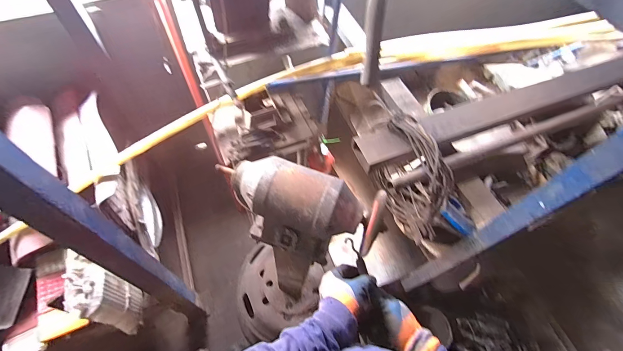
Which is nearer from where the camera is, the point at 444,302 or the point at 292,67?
the point at 292,67

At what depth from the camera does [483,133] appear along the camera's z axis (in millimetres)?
1357

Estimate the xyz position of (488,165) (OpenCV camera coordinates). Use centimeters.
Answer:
(79.3, -4.5, 135.4)

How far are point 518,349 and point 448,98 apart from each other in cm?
125.6

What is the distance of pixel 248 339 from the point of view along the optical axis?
142.7 cm

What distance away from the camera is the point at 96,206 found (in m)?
1.019

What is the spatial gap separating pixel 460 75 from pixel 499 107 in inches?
10.91

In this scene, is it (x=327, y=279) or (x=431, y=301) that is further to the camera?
(x=431, y=301)

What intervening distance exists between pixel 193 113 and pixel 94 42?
603 mm

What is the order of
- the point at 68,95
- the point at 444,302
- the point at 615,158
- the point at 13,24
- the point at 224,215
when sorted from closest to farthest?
the point at 615,158 < the point at 13,24 < the point at 68,95 < the point at 444,302 < the point at 224,215

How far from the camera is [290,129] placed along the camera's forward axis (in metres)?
1.054

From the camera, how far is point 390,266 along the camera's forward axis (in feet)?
4.986

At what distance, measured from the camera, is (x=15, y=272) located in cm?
123.9

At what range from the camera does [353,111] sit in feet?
5.757

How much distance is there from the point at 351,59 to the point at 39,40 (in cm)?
116.9

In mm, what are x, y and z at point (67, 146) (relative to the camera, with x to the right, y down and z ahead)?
(-992, -118, 1231)

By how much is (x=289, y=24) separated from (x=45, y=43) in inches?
36.77

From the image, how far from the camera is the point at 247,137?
1.001 meters

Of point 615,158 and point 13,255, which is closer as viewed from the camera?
point 615,158

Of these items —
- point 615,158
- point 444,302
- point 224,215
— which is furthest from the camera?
point 224,215

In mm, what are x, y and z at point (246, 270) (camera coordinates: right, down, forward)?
(-280, 411, 1316)

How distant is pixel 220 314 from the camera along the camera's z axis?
1.482 meters

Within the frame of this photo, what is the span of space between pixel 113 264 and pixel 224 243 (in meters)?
0.838
